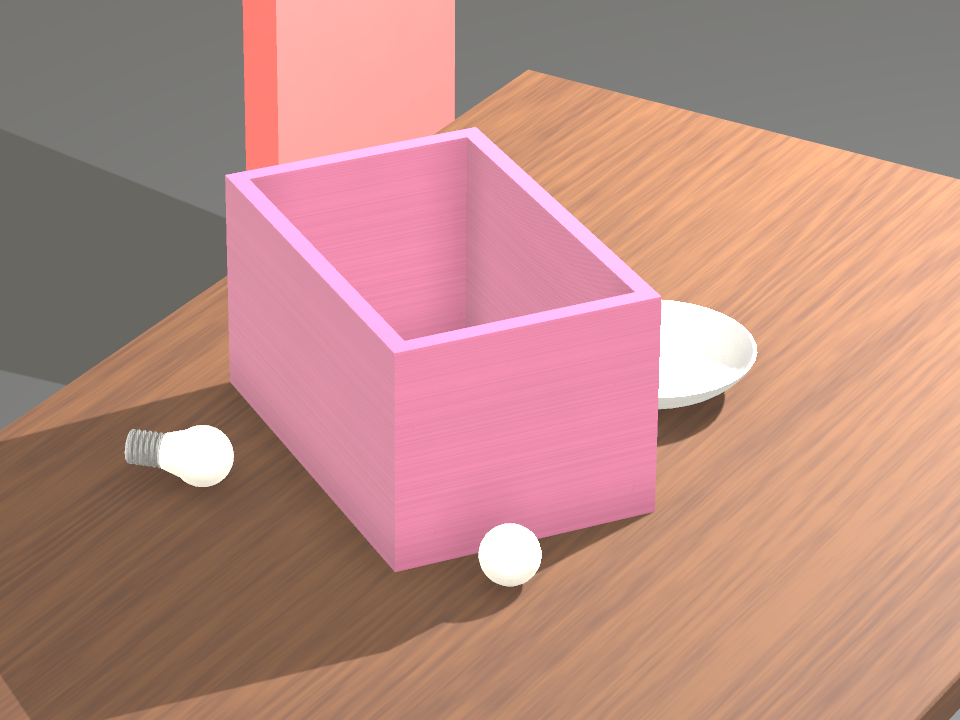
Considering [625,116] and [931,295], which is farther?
[625,116]

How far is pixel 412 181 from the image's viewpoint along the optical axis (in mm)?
3100

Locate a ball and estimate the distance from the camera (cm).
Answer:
(510, 554), 284.3 cm

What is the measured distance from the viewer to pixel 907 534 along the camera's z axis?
2.935m

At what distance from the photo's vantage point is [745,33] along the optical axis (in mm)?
5465

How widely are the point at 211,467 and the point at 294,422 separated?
8.1 centimetres

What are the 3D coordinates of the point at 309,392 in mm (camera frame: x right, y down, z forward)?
(-120, 23, 2971)

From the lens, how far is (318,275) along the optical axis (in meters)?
2.908

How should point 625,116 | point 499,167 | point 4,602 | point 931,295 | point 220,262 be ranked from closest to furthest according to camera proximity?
point 4,602 < point 499,167 < point 931,295 < point 625,116 < point 220,262

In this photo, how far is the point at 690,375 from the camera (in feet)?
10.267

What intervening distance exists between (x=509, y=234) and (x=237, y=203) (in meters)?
0.200

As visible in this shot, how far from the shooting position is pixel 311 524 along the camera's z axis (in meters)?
2.941

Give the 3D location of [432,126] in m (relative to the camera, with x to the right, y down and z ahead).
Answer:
(-0.052, -0.256, 4.627)

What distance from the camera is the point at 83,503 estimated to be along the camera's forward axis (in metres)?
2.964

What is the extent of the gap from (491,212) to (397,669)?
447mm

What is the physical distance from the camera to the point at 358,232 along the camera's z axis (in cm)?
309.9

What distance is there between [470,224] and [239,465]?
0.879ft

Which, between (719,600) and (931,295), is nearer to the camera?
(719,600)
